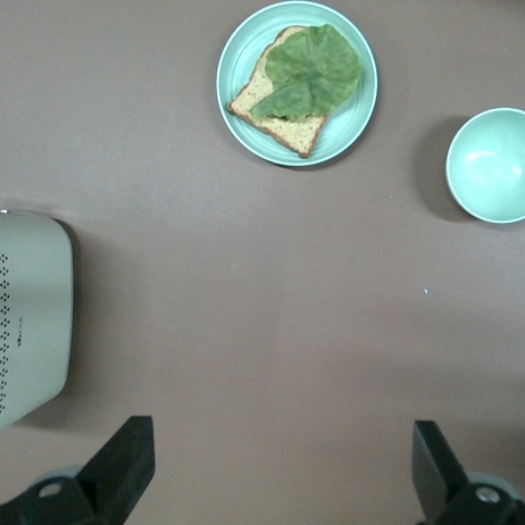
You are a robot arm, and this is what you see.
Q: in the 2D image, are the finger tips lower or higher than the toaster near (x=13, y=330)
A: Lower.
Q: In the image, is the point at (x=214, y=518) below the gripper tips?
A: Yes.
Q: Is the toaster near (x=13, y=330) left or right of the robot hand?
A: Left.
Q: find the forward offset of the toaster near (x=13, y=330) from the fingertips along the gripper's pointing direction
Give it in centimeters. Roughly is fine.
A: Approx. 30 centimeters.
